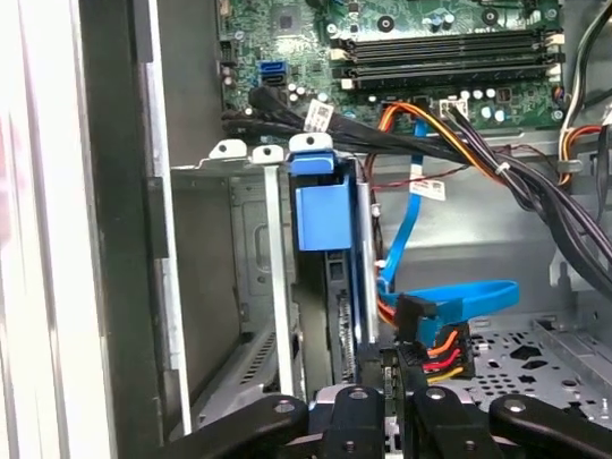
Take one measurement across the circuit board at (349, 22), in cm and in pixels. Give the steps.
True size ≈ 24.6 cm
Opposite edges: (219, 22), (561, 22)
Size in the image = 561 - 219 = 342 px
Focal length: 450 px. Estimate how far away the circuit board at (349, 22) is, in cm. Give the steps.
Depth = focal length · true size / size in the image = 450 · 24.6 / 342 = 32.4 cm
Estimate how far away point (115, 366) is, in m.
0.171
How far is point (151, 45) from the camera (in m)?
0.173
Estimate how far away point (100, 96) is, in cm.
16.8
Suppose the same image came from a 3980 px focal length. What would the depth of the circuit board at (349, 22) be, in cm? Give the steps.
Depth = focal length · true size / size in the image = 3980 · 24.6 / 342 = 286.3 cm
